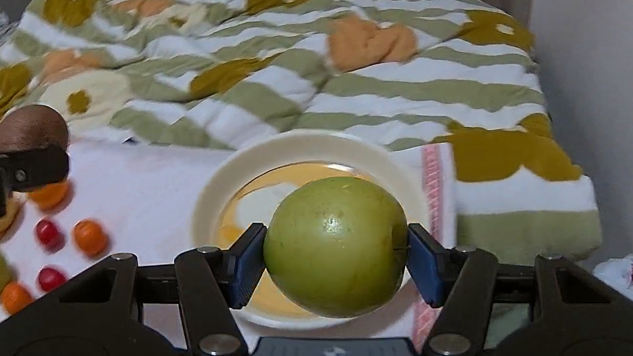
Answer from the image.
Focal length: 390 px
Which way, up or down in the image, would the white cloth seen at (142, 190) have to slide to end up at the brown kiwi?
up

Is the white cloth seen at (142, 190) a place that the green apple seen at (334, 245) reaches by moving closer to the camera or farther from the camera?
farther

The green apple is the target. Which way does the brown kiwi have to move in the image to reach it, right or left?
right

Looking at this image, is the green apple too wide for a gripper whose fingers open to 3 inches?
No.

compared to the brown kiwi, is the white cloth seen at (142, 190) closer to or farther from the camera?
farther

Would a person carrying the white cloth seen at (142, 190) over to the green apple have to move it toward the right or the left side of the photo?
right

